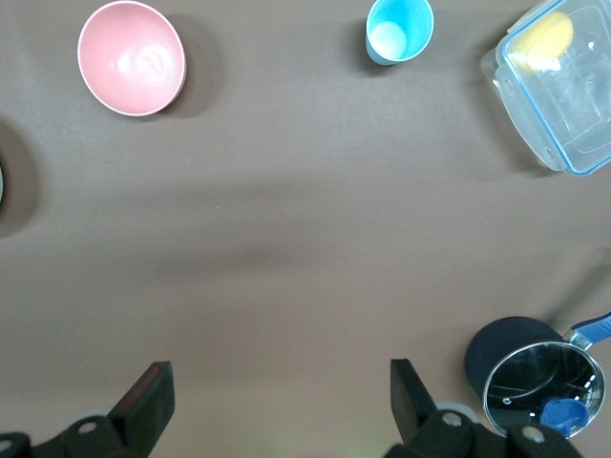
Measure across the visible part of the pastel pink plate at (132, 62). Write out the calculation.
Real span: about 13.4 cm
Edges: (84, 81), (177, 35)
Span in pixels = sqrt((177 - 84)^2 + (81 - 35)^2) = 104 px
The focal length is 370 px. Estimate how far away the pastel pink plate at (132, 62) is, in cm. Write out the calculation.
Depth = focal length * real span / span in pixels = 370 * 13.4 / 104 = 47.7 cm
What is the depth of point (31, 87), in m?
0.526
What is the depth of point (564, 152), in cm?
45.8
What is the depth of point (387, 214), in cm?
55.6
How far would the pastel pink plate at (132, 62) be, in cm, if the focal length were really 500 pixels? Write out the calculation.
Depth = focal length * real span / span in pixels = 500 * 13.4 / 104 = 64.4 cm
